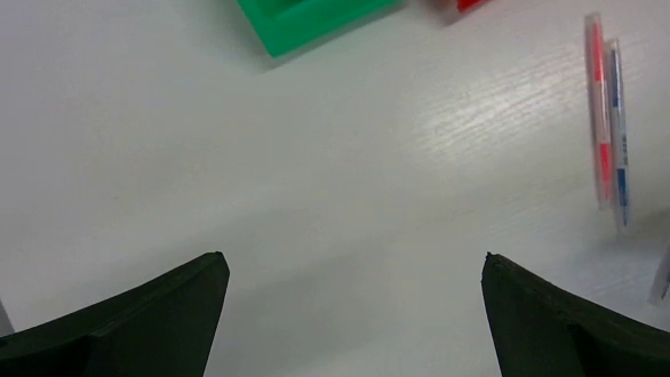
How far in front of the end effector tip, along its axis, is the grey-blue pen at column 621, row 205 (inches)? 5.9 in.
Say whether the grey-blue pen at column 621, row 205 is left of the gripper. No.
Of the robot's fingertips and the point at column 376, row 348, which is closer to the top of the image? The robot's fingertips.
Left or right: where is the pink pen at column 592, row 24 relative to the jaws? Right.
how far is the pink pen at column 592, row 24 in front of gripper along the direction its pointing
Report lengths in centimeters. 25.1 cm.
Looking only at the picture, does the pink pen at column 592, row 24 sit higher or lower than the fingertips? Higher.
